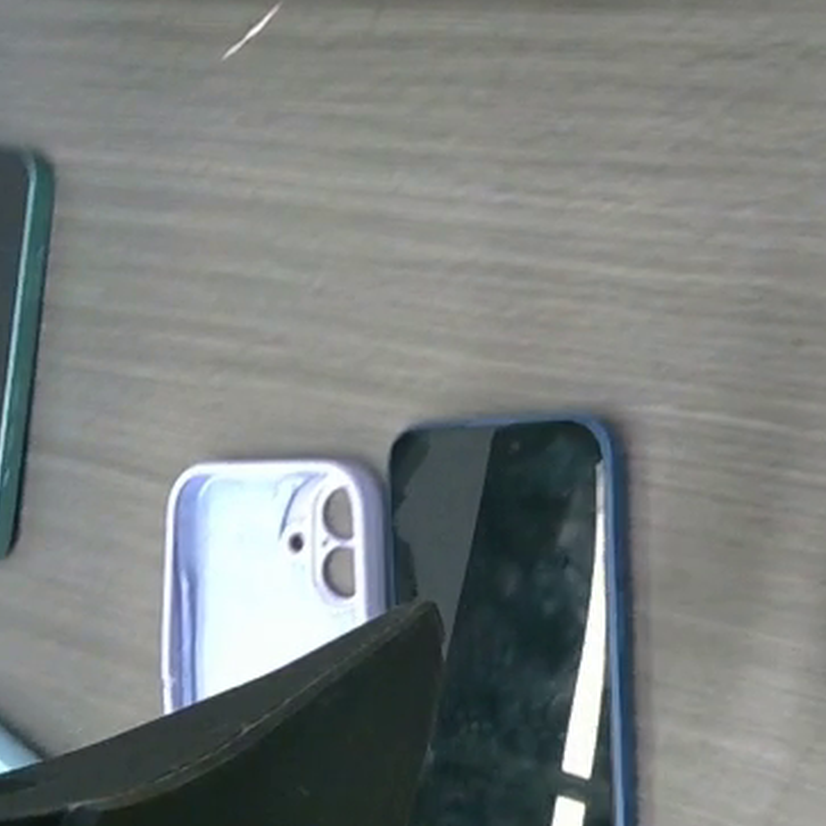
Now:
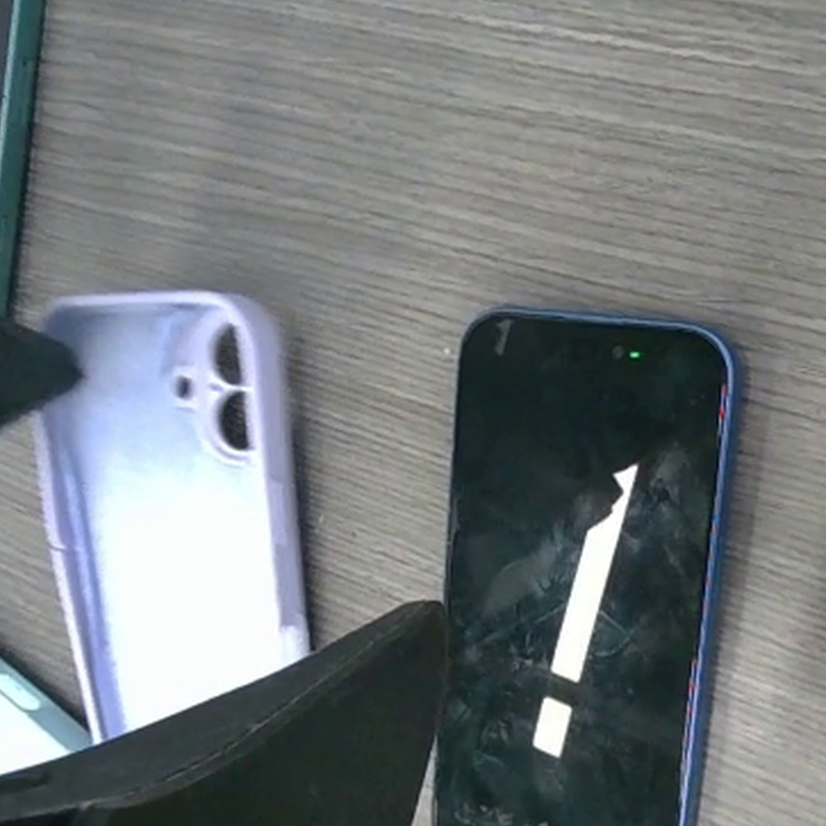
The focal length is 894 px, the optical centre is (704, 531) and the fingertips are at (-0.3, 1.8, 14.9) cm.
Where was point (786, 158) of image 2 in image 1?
[667, 283]
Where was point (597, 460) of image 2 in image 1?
[510, 538]
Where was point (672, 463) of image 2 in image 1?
[569, 532]
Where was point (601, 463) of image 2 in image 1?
[513, 539]
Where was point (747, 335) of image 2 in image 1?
[645, 430]
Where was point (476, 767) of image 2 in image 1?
out of view
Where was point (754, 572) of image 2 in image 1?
[669, 632]
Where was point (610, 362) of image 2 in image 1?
[512, 455]
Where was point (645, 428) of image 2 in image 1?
[543, 506]
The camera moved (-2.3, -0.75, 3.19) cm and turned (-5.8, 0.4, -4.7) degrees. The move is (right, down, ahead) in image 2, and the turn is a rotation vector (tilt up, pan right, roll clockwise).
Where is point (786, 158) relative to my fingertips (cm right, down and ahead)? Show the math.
Match in image 1: (667, 283)
Lens distortion: small
With the camera's turn undone = (667, 283) rotated by (5.8, -0.4, 4.7) degrees = (684, 180)
Disparity in x = 684 − 786 = -102 px
Pixels from centre = 684 − 704 = -20 px
Depth = (focal length × move right − pixels from centre × move ahead) / disparity = (894 × (-2.3) − (-20) × 3.19) / (-102) = (-2056.2 − (-63.8)) / (-102) = -1992.4 / (-102) = 19.5 cm
Right of the camera = (x − centre x) × depth / focal length = (786 − 704) × 19.5 / 894 = 1.8 cm
Down from the camera = (y − centre y) × depth / focal length = (158 − 531) × 19.5 / 894 = -8.1 cm
Offset = (right, down, depth) − fingertips = (1.8, -8.1, 19.5) − (-0.3, 1.8, 14.9) = (2.1, -9.9, 4.6) cm
Would closing now pinch that exact spot? no
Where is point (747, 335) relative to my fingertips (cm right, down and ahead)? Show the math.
Match in image 1: (645, 430)
Lens distortion: small
With the camera's turn undone = (645, 430) rotated by (5.8, -0.4, 4.7) degrees = (650, 332)
Disparity in x = 650 − 747 = -97 px
Pixels from centre = 650 − 704 = -54 px
Depth = (focal length × move right − pixels from centre × move ahead) / disparity = (894 × (-2.3) − (-54) × 3.19) / (-97) = (-2056.2 − (-172.26)) / (-97) = -1883.94 / (-97) = 19.4 cm
Right of the camera = (x − centre x) × depth / focal length = (747 − 704) × 19.4 / 894 = 0.9 cm
Down from the camera = (y − centre y) × depth / focal length = (335 − 531) × 19.4 / 894 = -4.3 cm
Offset = (right, down, depth) − fingertips = (0.9, -4.3, 19.4) − (-0.3, 1.8, 14.9) = (1.2, -6.1, 4.5) cm
Would closing now pinch that exact spot? no
